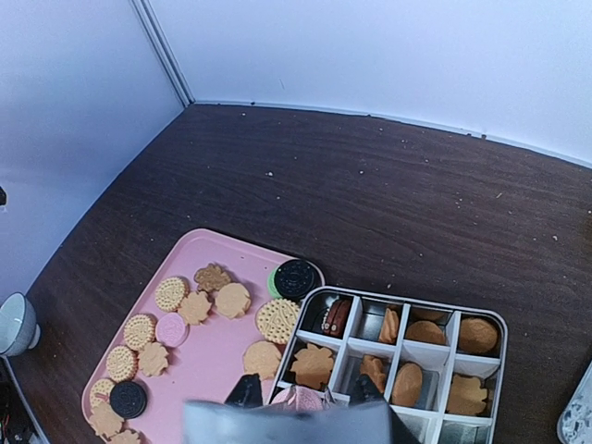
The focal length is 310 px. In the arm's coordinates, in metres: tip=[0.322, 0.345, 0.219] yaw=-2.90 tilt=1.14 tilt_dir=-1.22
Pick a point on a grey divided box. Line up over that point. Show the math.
Grey divided box: pixel (428, 421)
Going straight down, the gripper lands at: (358, 423)
Offset right in the picture: about 0.058 m
Offset up in the picture: about -0.009 m
Picture right, in the arm's axes = (cos(yaw), sin(yaw)) = (cos(-2.90), sin(-2.90)) = (-0.971, -0.239)
Picture up, in the arm's axes = (-sin(yaw), cos(yaw)) = (0.239, -0.971)
Move = offset right * picture right + offset up * picture up = 0.058 * (-0.971, -0.239) + (-0.009) * (0.239, -0.971) = (-0.058, -0.005) m
Goal = tip + move = (0.322, 0.345) + (-0.058, -0.005) = (0.264, 0.340) m
Distance to move = sqrt((-0.058)^2 + (-0.005)^2) = 0.058 m
Lined up before the move (within 0.02 m)? 0.058 >= 0.02, so no
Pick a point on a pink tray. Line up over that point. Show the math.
Pink tray: pixel (204, 370)
Going straight down, the gripper lands at: (358, 423)
Offset right in the picture: about -0.157 m
Offset up in the picture: about 0.056 m
Picture right, in the arm's axes = (cos(yaw), sin(yaw)) = (cos(-2.90), sin(-2.90)) = (-0.971, -0.239)
Picture up, in the arm's axes = (-sin(yaw), cos(yaw)) = (0.239, -0.971)
Move = offset right * picture right + offset up * picture up = -0.157 * (-0.971, -0.239) + 0.056 * (0.239, -0.971) = (0.166, -0.017) m
Goal = tip + move = (0.322, 0.345) + (0.166, -0.017) = (0.488, 0.328) m
Distance to move = sqrt(0.166^2 + (-0.017)^2) = 0.167 m
Lined up before the move (within 0.02 m)? 0.167 >= 0.02, so no
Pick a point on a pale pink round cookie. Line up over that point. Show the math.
Pale pink round cookie: pixel (171, 327)
Going straight down, the gripper lands at: (358, 423)
Offset right in the picture: about -0.207 m
Offset up in the picture: about 0.106 m
Picture right, in the arm's axes = (cos(yaw), sin(yaw)) = (cos(-2.90), sin(-2.90)) = (-0.971, -0.239)
Picture up, in the arm's axes = (-sin(yaw), cos(yaw)) = (0.239, -0.971)
Move = offset right * picture right + offset up * picture up = -0.207 * (-0.971, -0.239) + 0.106 * (0.239, -0.971) = (0.226, -0.053) m
Goal = tip + move = (0.322, 0.345) + (0.226, -0.053) = (0.548, 0.292) m
Distance to move = sqrt(0.226^2 + (-0.053)^2) = 0.232 m
Lined up before the move (within 0.02 m)? 0.232 >= 0.02, so no
